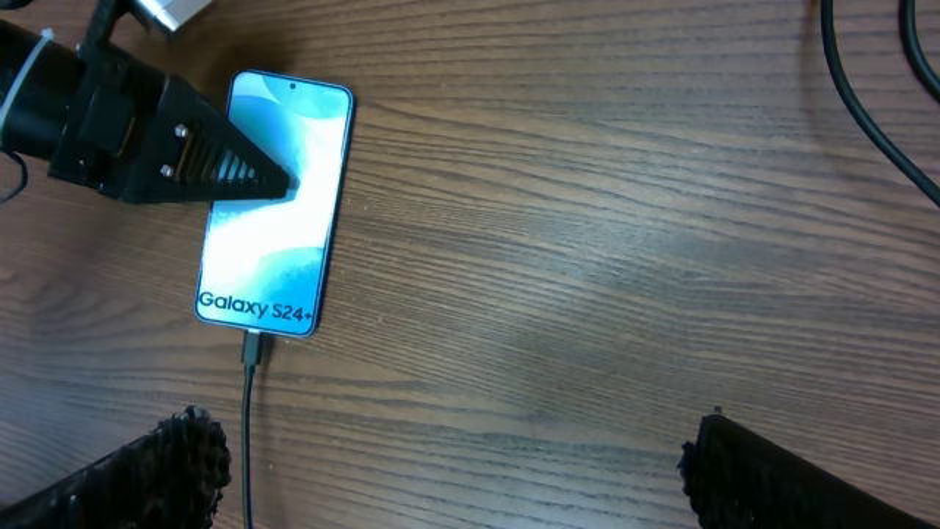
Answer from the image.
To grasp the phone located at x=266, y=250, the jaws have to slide left.
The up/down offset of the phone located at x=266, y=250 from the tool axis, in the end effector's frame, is 4 cm down.
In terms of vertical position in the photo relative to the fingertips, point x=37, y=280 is further up.
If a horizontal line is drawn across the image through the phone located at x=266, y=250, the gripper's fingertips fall below it.
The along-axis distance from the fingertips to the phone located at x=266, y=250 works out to 20 cm.
